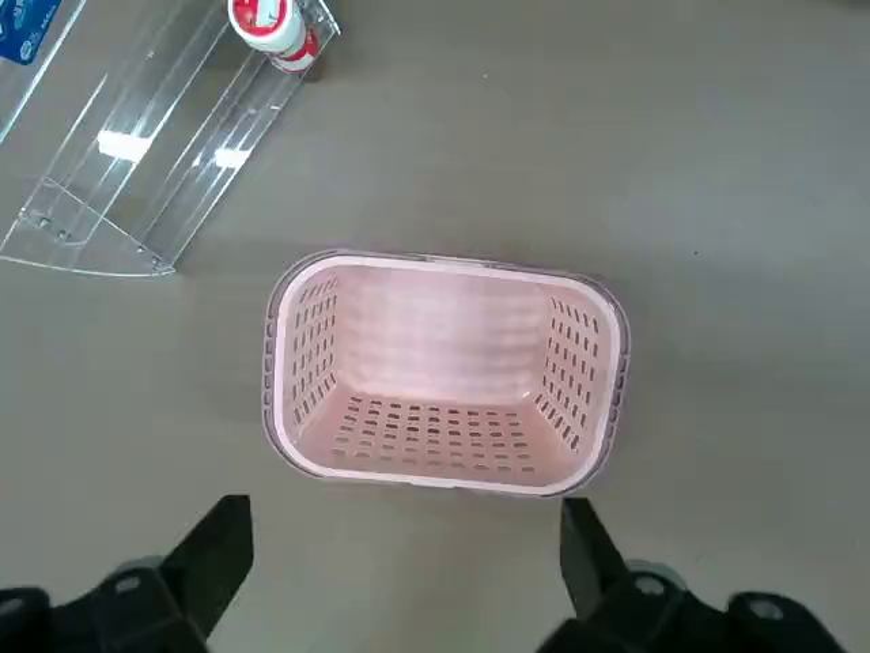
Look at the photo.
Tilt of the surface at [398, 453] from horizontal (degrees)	87
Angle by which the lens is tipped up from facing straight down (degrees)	12
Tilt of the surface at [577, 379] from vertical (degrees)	5
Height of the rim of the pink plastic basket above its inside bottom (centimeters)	17.1
